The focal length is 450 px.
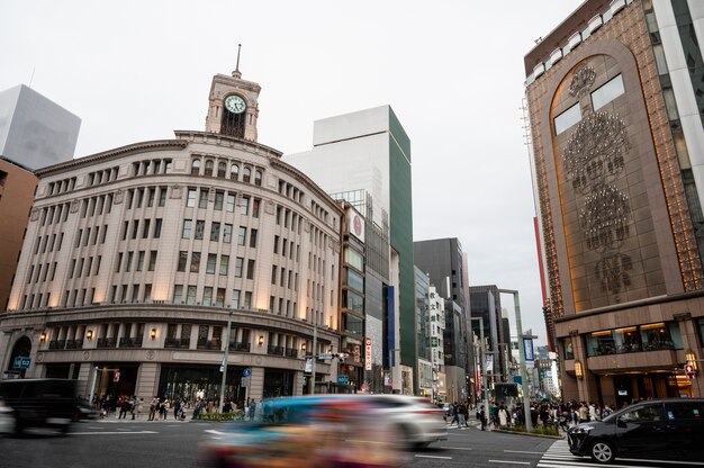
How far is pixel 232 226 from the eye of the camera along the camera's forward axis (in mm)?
48500

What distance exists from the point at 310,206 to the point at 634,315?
38125mm

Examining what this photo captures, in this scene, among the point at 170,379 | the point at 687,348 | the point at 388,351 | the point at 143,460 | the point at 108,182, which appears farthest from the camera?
the point at 388,351

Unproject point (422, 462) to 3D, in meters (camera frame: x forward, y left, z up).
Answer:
(11.81, -1.86, -6.05)

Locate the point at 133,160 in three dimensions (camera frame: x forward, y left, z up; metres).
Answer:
(50.44, 24.71, 8.32)

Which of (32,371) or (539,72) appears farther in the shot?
(539,72)

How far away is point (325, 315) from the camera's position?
58656mm

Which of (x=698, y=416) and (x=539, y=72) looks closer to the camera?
(x=698, y=416)

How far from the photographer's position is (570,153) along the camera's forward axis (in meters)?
49.1

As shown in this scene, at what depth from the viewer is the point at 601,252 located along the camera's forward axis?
144 ft

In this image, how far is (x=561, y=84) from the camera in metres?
51.8

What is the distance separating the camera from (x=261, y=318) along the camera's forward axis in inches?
1823

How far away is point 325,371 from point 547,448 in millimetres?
40010

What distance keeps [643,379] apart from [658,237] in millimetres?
13854

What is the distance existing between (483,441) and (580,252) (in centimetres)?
3266

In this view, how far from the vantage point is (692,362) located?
31.8m

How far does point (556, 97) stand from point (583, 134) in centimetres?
746

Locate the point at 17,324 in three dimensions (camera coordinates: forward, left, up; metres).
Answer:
(48.38, 36.25, -9.81)

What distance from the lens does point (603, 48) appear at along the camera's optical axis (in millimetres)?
45969

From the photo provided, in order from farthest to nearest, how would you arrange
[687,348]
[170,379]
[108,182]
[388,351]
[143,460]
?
[388,351] > [108,182] > [170,379] > [687,348] > [143,460]

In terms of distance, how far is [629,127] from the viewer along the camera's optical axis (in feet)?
137

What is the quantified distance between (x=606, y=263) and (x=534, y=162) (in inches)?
714

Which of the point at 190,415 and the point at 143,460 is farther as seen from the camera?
the point at 190,415
